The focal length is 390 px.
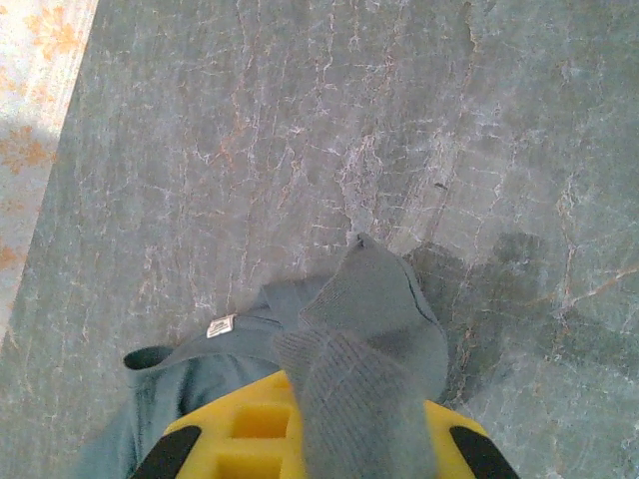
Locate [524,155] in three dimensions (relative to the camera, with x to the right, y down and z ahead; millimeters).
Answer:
(134, -54, 258)

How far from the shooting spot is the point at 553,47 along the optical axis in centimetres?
25.2

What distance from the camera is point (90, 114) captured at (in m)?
0.465

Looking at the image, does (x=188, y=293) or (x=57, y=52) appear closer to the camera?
(x=188, y=293)

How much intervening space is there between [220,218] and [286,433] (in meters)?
0.318

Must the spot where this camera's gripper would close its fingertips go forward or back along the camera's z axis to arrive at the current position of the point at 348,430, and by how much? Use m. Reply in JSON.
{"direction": "back", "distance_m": 0.030}

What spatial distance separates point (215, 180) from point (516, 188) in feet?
0.857

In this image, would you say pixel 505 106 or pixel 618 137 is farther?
pixel 505 106

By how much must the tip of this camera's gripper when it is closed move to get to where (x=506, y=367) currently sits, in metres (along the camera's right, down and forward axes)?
(0.122, 0.053, 0.165)

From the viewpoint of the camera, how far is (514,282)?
258 mm

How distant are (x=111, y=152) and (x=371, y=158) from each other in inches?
12.44

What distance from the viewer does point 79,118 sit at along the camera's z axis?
0.474 meters

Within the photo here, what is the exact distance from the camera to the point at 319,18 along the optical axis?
0.330 m

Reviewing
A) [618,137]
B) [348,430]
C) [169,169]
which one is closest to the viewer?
[348,430]

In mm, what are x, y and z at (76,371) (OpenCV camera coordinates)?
(-295, 162, 461)

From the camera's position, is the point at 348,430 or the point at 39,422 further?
the point at 39,422

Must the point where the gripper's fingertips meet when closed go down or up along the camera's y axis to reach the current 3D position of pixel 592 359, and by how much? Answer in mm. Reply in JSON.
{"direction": "down", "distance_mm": 41}

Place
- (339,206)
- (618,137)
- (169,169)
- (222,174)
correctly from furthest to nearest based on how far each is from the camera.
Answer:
1. (169,169)
2. (222,174)
3. (339,206)
4. (618,137)

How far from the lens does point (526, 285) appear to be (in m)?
0.255

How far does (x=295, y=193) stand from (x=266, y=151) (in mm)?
50

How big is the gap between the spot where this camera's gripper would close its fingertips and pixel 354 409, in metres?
0.028

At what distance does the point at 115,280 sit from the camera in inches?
17.09

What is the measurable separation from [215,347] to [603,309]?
28.7 centimetres

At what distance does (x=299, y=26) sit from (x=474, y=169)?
0.198m

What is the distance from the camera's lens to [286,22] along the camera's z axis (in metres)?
0.345

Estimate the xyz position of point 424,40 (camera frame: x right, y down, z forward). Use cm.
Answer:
(7.6, -14.7, 29.0)

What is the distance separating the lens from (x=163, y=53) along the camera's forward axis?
1.354 ft
